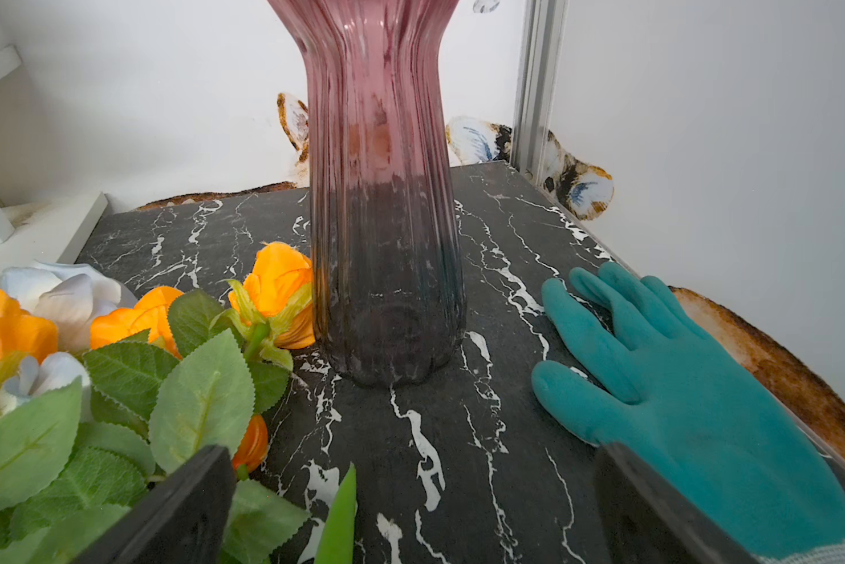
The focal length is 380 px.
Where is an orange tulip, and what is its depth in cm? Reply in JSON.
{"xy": [128, 321], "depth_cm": 21.9}
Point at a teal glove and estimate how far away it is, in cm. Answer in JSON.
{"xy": [687, 409], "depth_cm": 20.7}
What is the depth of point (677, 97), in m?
0.322
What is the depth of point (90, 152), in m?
0.436
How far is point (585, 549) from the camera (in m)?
0.172
